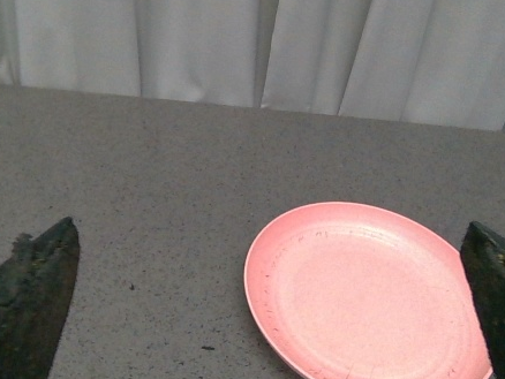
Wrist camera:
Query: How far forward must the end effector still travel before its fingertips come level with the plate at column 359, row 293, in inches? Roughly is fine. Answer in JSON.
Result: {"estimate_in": 9}
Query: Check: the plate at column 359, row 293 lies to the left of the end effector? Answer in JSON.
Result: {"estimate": false}
